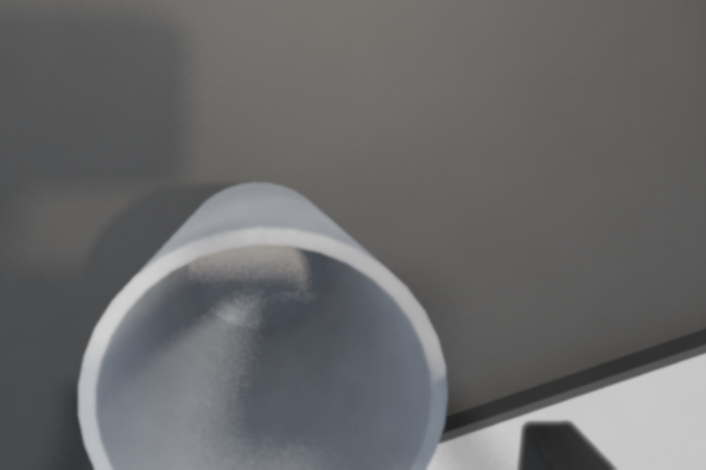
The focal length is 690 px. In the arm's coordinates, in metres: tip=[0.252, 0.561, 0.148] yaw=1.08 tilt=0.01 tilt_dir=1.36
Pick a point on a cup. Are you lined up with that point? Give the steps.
Cup: pixel (262, 350)
Spot straight below the gripper: (216, 250)
Gap right in the image ≈ 0.014 m
Gap up in the image ≈ -0.026 m
Image right, in the arm's axes = (cos(yaw), sin(yaw)) = (cos(1.08), sin(1.08)) = (0.471, 0.882)
Image up, in the arm's axes = (-sin(yaw), cos(yaw)) = (-0.882, 0.471)
Move = gap right × image right + gap up × image up = 0.014 × (0.471, 0.882) + (-0.026) × (-0.882, 0.471) = (0.030, 0.000) m
New position = tip + move = (0.252, 0.561) + (0.030, 0.000) = (0.282, 0.561) m
Distance to move = √(0.030² + 0.000²) = 0.030 m
Lined up (within 0.02 m)? 0.030 ≥ 0.02, so no
